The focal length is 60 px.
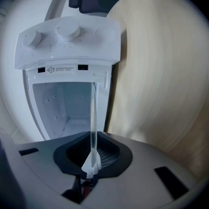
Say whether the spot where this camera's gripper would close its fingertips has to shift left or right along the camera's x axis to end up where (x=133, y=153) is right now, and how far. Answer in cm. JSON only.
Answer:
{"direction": "right", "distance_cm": 5.1}

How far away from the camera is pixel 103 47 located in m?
0.08

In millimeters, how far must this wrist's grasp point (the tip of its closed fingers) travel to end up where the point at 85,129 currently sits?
304

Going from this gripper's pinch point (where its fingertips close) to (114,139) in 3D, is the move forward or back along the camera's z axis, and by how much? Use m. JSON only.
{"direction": "back", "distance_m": 0.027}

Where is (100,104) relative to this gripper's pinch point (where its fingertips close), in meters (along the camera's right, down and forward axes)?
(0.009, -0.050, 0.058)

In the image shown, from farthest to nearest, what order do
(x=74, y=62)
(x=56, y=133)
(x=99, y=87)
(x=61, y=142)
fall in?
(x=56, y=133) > (x=99, y=87) > (x=74, y=62) > (x=61, y=142)

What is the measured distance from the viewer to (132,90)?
0.334ft

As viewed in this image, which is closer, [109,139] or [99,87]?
[109,139]

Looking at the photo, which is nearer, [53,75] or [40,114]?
[53,75]

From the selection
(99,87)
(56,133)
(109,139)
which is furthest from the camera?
(56,133)

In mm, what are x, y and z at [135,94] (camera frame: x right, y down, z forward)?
(51, -16, 95)

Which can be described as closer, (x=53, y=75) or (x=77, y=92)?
(x=53, y=75)

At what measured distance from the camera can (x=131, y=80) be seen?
0.337 feet

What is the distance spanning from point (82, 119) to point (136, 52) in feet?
1.50

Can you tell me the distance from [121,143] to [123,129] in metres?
0.06

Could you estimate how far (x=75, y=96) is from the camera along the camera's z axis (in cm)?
37.0

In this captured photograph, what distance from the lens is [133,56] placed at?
87 mm

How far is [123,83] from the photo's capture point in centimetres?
12.4

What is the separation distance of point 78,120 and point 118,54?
1.447 feet

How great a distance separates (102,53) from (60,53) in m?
0.07

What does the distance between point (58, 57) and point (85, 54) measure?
4.9 cm

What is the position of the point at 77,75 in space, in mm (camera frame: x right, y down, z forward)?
(-59, -63, 121)

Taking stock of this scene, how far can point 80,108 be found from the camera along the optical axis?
41.7 cm

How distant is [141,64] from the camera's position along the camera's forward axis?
0.247 ft

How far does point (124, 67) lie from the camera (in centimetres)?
11.4

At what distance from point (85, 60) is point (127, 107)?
12.0cm

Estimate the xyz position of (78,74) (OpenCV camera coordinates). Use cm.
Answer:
(-5.6, -6.8, 12.0)
